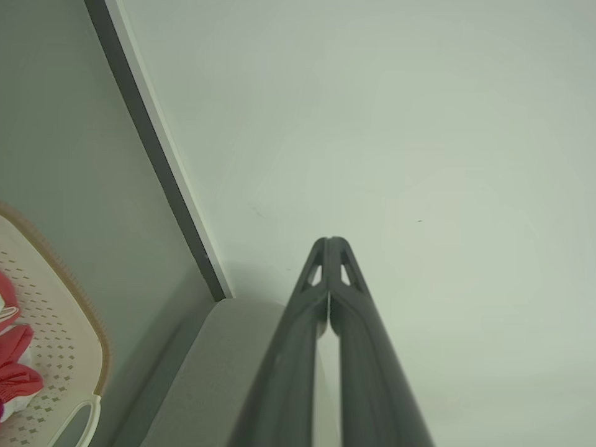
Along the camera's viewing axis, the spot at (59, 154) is 53 centimetres out.
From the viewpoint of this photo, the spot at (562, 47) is 46 centimetres away.
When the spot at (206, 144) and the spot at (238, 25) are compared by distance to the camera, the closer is the spot at (238, 25).
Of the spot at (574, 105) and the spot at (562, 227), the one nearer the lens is the spot at (574, 105).
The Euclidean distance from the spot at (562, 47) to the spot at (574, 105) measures 11 centimetres.
